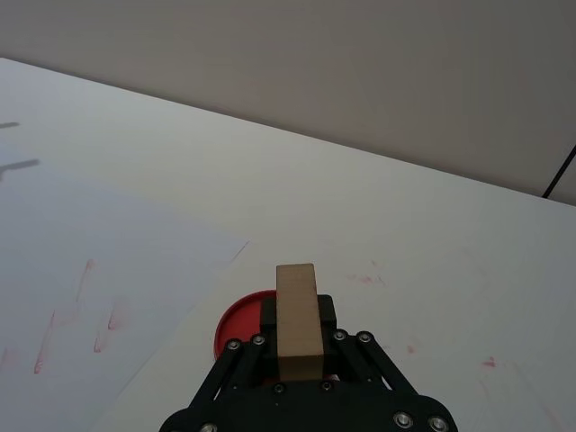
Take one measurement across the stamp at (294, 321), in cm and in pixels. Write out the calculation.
Physical size ≈ 1.8 cm
Endpoints: (276, 322), (319, 321)
Size in pixels = √((319 − 276)² + (322 − 321)²) = 43 px
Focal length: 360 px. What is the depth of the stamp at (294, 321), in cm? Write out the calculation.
Distance from the camera = focal length × physical size / size in pixels = 360 × 1.8 / 43 = 15.1 cm
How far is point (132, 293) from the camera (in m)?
0.203
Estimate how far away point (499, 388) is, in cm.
17.9
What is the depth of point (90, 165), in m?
0.305
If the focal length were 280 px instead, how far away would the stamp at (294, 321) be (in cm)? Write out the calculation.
Distance from the camera = focal length × physical size / size in pixels = 280 × 1.8 / 43 = 11.7 cm
